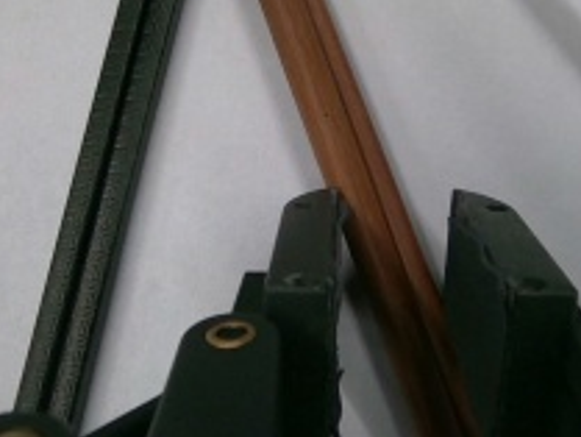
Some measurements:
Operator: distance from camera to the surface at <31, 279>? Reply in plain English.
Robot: Along the camera's viewing axis, the surface at <31, 279> is 11.4 centimeters out.
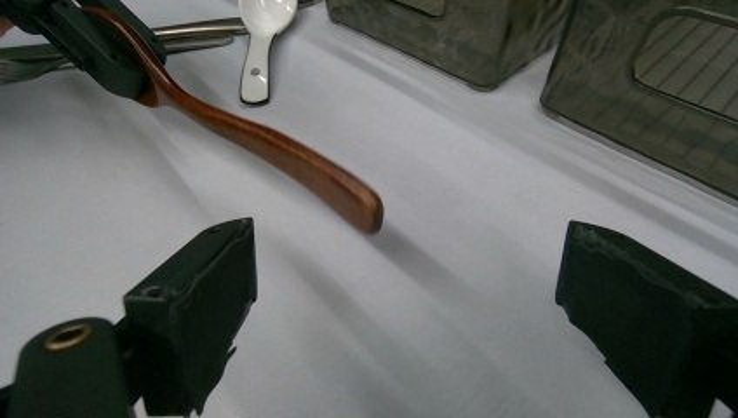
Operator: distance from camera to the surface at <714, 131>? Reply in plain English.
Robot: Along the camera's viewing axis, the surface at <714, 131> is 14.6 centimeters out.
